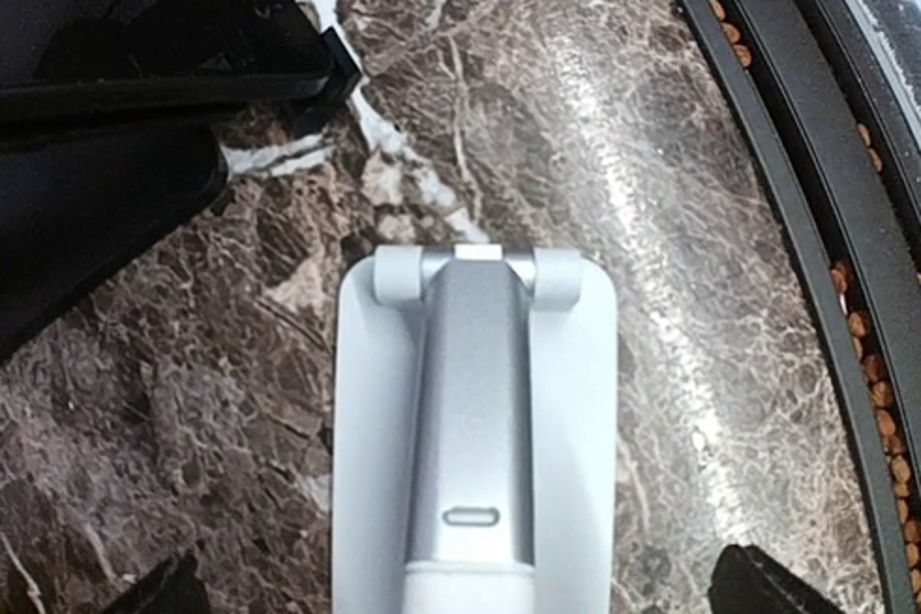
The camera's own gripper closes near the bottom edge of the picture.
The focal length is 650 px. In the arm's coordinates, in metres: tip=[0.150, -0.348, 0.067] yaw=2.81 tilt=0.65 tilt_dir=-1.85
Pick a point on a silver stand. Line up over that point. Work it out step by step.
Silver stand: pixel (475, 459)
Going straight down, the gripper lands at: (465, 595)
Offset right in the image ~ 0.002 m
Offset up in the image ~ 0.022 m
Image right, in the arm's axes = (cos(yaw), sin(yaw)) = (cos(2.81), sin(2.81)) = (-0.946, 0.326)
Image up, in the arm's axes = (-sin(yaw), cos(yaw)) = (-0.326, -0.946)
Move = offset right * image right + offset up * image up = 0.002 * (-0.946, 0.326) + 0.022 * (-0.326, -0.946) = (-0.009, -0.020) m
Target = tip + move = (0.150, -0.348) + (-0.009, -0.020) = (0.141, -0.368) m
Distance to move = sqrt((-0.009)**2 + (-0.020)**2) = 0.022 m
Lined up to begin with (within 0.02 m)? 0.022 >= 0.02, so no
